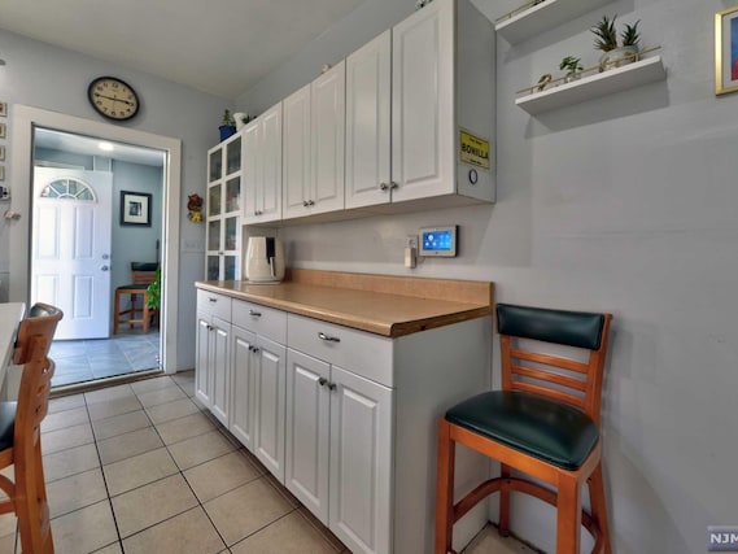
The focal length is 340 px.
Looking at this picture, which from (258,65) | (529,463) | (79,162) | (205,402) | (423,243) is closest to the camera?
(529,463)

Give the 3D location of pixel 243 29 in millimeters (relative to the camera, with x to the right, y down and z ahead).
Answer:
(-872, -1704, 2283)

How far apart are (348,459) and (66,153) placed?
19.1ft

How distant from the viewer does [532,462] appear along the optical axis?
0.96 metres

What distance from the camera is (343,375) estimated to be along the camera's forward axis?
121 centimetres

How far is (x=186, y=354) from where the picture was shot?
315 cm

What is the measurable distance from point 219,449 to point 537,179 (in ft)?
7.02

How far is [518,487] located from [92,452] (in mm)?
2197

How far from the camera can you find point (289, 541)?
4.34 feet

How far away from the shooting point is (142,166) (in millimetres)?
5034

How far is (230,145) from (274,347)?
6.87 feet

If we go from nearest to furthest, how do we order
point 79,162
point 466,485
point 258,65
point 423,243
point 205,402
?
point 466,485 → point 423,243 → point 205,402 → point 258,65 → point 79,162

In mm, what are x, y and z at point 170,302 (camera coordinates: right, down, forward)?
(-1855, 242, 3053)

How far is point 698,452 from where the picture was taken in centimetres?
109

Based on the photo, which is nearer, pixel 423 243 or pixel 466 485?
pixel 466 485

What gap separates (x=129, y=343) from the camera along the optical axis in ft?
13.2

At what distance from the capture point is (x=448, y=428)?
1.12 metres

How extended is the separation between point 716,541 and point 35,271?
5.85 meters

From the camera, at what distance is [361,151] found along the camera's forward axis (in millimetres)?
1624

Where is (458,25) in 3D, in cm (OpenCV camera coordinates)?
(33, -94, 128)

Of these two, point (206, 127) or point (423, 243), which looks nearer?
point (423, 243)

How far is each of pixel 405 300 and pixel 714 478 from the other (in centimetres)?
114

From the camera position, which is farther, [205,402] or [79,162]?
[79,162]
